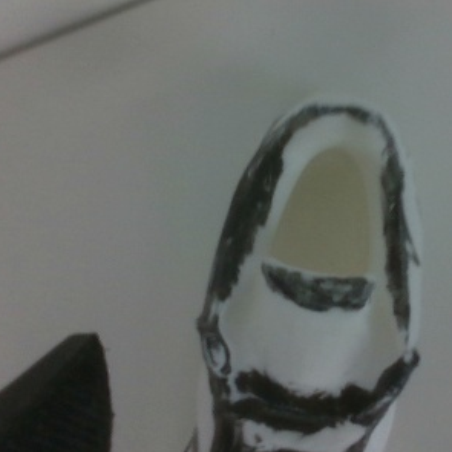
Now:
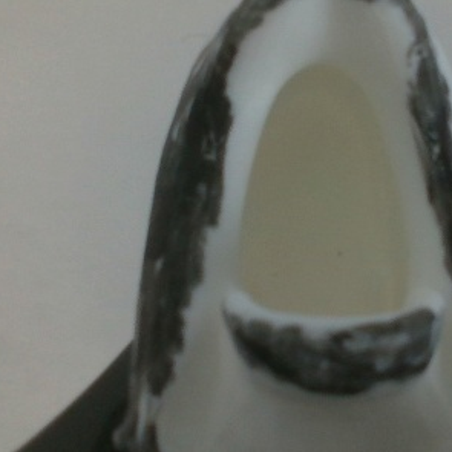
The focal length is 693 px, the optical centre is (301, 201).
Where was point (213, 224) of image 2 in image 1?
moved
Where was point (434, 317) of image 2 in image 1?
on the gripper
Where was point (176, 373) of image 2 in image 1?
on the gripper
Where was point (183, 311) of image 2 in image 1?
on the gripper
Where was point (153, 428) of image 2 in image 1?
on the gripper
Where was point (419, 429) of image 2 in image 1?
moved
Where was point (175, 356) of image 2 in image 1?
on the gripper
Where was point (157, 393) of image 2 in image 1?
on the gripper
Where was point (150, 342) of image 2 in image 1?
on the gripper
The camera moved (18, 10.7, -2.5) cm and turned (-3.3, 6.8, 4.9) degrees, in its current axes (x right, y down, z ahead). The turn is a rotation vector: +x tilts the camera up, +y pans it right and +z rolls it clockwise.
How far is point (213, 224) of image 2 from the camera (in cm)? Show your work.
Match in image 1: it moved, so can't triangulate
Estimated depth ≈ 7.8 cm
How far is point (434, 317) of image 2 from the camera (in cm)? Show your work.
Match in image 1: it moves with the camera, so can't triangulate
Estimated depth ≈ 8.4 cm
